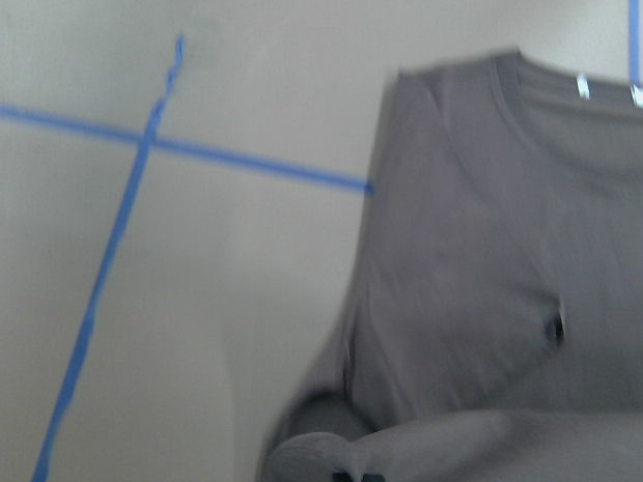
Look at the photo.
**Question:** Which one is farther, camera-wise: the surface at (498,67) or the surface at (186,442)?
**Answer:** the surface at (498,67)

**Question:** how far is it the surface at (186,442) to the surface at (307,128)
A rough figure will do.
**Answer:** 253 mm

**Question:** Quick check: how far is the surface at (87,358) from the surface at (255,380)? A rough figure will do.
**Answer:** 119 mm

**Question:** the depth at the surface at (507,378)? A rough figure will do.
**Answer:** 351 mm

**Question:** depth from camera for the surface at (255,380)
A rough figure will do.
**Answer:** 341 mm

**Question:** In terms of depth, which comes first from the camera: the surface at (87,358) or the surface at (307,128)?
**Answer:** the surface at (87,358)

